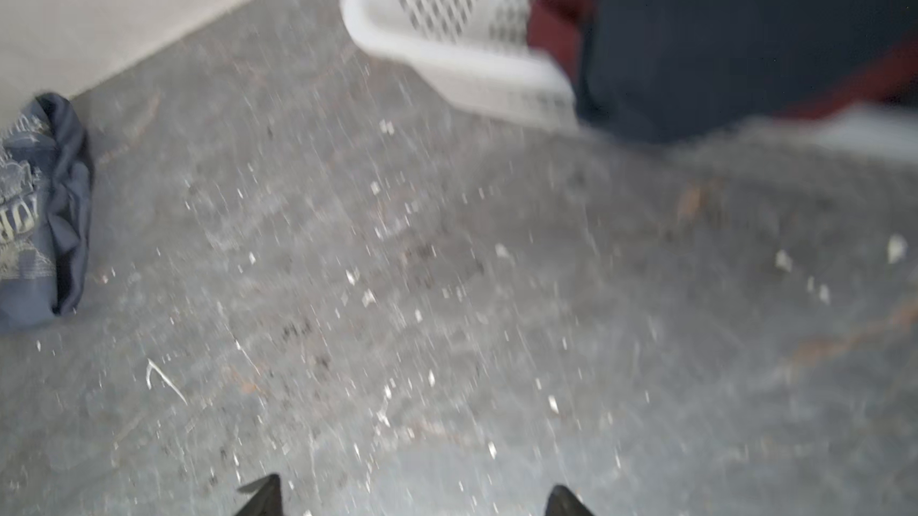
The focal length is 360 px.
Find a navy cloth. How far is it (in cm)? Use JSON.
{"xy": [21, 252], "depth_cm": 42.2}
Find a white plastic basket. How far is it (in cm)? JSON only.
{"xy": [446, 22], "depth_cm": 26.7}
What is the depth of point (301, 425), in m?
0.298
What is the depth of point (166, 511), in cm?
32.8
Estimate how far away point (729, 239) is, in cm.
22.3
